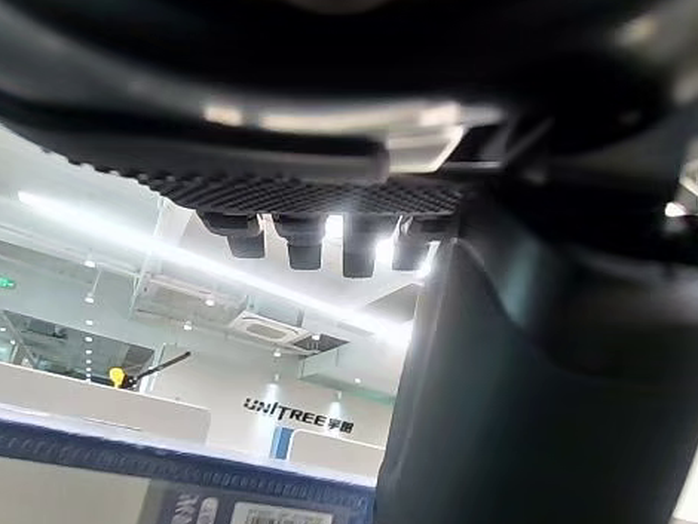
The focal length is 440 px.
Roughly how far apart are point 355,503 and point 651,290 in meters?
0.11

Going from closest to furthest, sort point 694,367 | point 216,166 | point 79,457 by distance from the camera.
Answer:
point 694,367 < point 216,166 < point 79,457

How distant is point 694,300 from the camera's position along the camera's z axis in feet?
0.13

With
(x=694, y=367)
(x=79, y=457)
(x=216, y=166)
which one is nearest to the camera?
(x=694, y=367)

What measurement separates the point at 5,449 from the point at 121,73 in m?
0.09

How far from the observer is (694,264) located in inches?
1.61

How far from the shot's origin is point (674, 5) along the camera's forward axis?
0.134ft

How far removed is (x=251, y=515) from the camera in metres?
0.11

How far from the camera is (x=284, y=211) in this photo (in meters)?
0.09

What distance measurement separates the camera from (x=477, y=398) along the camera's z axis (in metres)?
0.05

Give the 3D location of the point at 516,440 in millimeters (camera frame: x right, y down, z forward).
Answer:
(17, 18, 44)

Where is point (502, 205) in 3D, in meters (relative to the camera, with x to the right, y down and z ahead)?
(0.016, -0.006, 0.048)

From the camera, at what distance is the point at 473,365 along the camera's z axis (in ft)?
0.15

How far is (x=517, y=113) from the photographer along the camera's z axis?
4.8 centimetres

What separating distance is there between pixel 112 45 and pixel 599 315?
52 millimetres

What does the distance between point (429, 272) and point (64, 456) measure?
96 mm

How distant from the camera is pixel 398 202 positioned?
75mm

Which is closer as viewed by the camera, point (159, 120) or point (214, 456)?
point (159, 120)

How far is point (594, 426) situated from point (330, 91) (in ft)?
0.14

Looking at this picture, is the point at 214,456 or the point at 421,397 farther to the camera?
the point at 214,456

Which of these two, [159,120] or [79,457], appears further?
[79,457]

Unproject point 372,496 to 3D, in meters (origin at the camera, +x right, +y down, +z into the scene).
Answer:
(0.006, 0.066, 0.119)

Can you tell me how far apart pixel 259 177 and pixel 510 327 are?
0.127 ft
